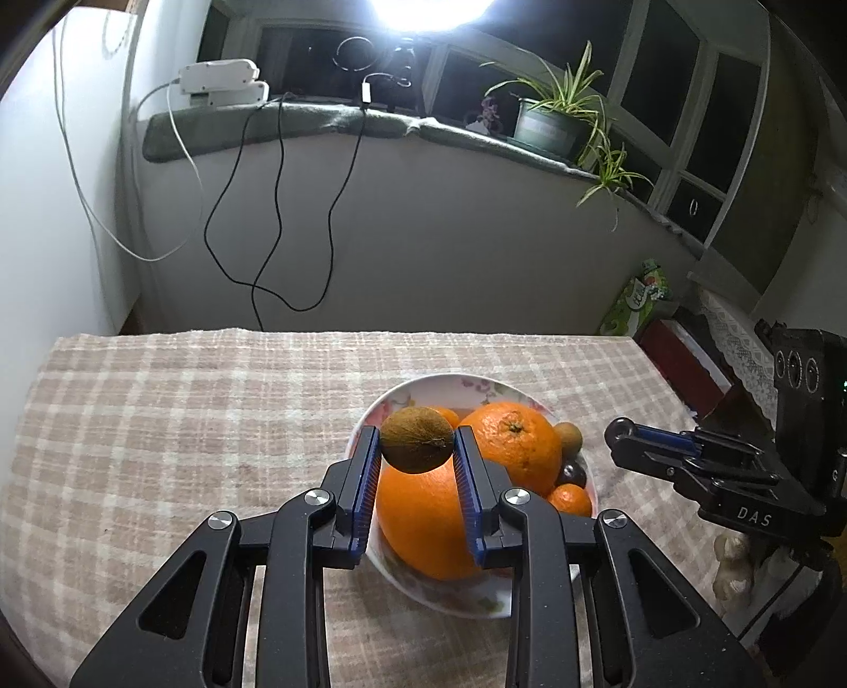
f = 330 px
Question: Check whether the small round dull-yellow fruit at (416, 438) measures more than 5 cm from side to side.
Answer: No.

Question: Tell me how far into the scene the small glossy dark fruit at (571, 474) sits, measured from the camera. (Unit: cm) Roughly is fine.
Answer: That's 19 cm.

